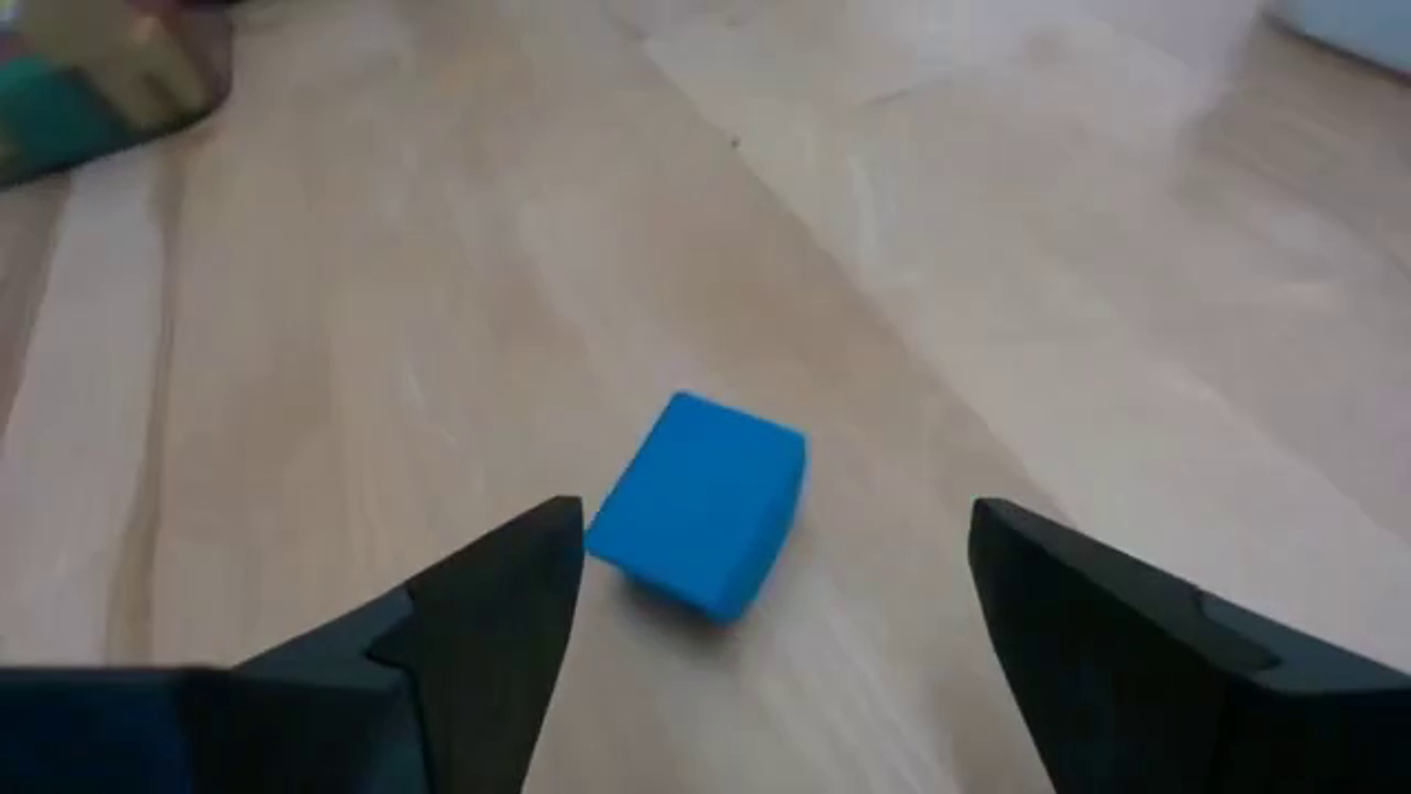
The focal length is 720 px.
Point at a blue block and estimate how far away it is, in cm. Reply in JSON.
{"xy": [693, 519], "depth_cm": 13.3}
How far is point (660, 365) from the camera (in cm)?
18.6
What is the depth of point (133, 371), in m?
0.22
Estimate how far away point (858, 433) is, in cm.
16.3
